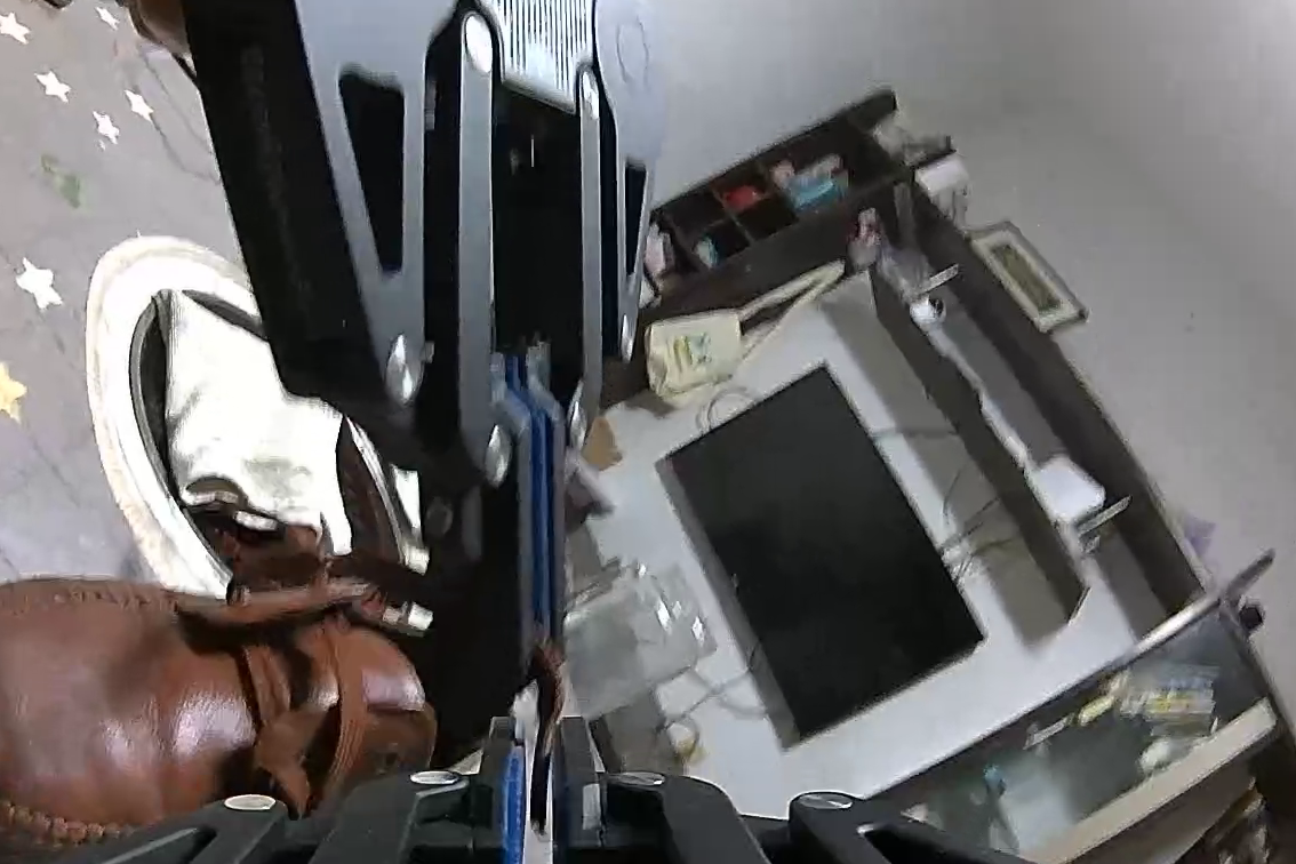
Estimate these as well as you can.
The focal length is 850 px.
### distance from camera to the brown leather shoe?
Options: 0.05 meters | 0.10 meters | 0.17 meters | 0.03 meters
0.17 meters

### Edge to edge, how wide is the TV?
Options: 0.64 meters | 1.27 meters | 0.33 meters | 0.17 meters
0.64 meters

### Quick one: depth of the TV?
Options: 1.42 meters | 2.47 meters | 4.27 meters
2.47 meters

